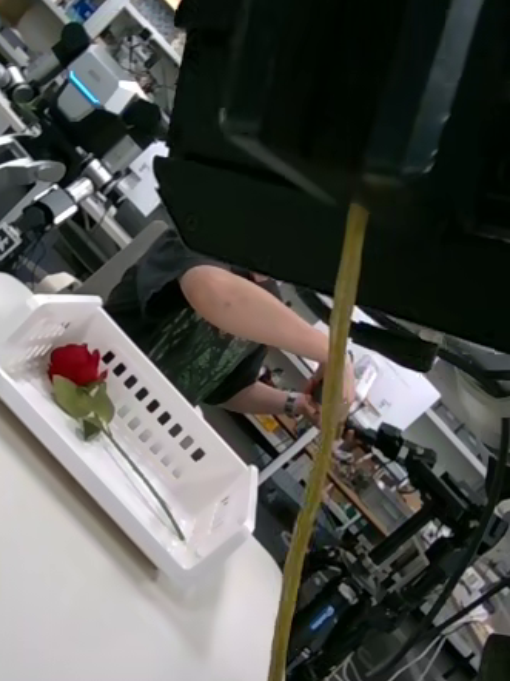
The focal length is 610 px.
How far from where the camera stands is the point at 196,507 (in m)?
0.878

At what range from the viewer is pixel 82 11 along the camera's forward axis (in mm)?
5758

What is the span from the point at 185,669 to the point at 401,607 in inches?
26.86

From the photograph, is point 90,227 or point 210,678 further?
point 90,227

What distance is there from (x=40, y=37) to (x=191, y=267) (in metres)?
5.931

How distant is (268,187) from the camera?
120 mm

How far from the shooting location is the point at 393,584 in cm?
121.5

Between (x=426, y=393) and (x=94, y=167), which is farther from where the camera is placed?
(x=426, y=393)

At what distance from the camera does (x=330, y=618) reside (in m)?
1.182

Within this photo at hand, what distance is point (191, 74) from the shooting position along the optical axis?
131 mm

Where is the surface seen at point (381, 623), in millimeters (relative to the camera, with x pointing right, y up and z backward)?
(241, -542, -1154)

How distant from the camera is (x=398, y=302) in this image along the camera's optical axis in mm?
119

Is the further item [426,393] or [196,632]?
[426,393]

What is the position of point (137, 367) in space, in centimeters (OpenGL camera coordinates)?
(-17.5, -4.1, -89.5)

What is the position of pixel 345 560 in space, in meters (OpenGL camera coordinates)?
(0.189, -0.461, -1.264)

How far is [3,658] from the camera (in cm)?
40.7

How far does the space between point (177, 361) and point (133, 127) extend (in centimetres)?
121.9

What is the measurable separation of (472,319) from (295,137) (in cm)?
5.5

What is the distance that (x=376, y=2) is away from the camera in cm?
7.1

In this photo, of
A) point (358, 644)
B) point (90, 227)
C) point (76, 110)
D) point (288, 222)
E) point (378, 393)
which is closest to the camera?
point (288, 222)

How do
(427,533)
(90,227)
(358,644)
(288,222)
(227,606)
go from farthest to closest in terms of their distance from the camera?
1. (90,227)
2. (427,533)
3. (358,644)
4. (227,606)
5. (288,222)

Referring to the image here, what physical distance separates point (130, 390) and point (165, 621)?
0.363 metres

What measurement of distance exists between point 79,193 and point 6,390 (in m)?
1.625
